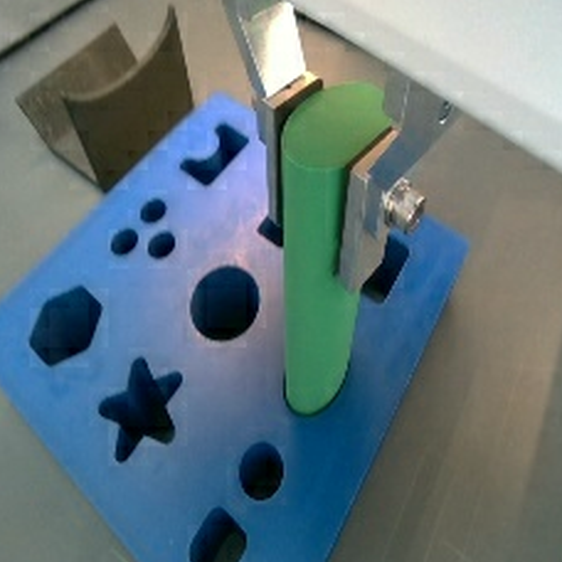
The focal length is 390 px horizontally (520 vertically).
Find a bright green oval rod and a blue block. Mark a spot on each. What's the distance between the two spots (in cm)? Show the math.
Bright green oval rod: at (333, 126), depth ≈ 12.4 cm
Blue block: at (183, 496), depth ≈ 19.1 cm
Offset across the image ≈ 13.3 cm
Depth offset = 19.1 - 12.4 = 6.7 cm
Distance = sqrt(offset across the image^2 + depth offset^2) = sqrt(13.3^2 + 6.7^2) = 14.9 cm
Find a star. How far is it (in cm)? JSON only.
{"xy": [139, 412], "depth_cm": 23.2}
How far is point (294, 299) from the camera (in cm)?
15.5
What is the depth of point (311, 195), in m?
0.119
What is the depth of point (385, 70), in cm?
43.2
